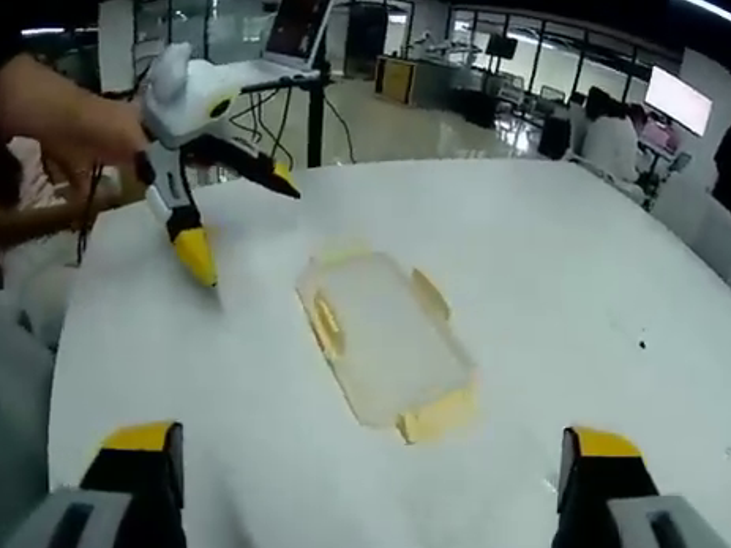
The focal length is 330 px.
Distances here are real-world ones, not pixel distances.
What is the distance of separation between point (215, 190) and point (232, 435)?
36.8 cm

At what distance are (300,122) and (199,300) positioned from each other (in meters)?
3.361

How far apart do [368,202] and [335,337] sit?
26.1 centimetres

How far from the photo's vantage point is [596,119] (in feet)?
5.718

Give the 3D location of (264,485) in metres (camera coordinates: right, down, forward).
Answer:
(-0.064, 0.133, 0.171)

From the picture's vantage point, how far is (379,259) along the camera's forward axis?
357 millimetres

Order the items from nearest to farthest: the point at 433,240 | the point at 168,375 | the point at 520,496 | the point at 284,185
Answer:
1. the point at 520,496
2. the point at 168,375
3. the point at 284,185
4. the point at 433,240

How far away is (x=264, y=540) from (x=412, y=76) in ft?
16.247

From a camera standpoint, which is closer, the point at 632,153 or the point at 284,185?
the point at 284,185

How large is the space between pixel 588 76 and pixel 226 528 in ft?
19.922

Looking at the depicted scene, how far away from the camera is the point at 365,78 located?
541.8cm

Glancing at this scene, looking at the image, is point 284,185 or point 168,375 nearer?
point 168,375

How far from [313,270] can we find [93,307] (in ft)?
0.785

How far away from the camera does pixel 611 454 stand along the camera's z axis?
0.224 feet

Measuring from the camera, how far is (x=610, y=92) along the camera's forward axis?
11.595 ft

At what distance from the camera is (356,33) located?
490.7cm

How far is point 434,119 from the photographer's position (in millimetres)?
4074

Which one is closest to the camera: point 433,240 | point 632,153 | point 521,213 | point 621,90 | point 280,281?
point 280,281

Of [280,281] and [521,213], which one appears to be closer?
[280,281]

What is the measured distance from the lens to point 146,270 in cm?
30.2

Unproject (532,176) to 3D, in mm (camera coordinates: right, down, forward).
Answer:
(383, -223, 667)

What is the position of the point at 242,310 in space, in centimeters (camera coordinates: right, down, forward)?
(-11.0, 3.3, 28.2)

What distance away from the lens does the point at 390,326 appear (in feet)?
0.943
